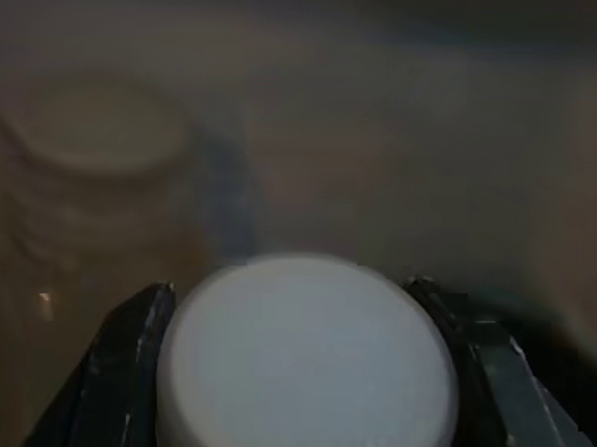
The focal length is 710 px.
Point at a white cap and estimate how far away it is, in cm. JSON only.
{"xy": [309, 385], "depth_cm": 7.8}
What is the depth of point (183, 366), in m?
0.079
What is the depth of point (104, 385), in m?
0.076
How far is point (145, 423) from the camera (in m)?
0.078
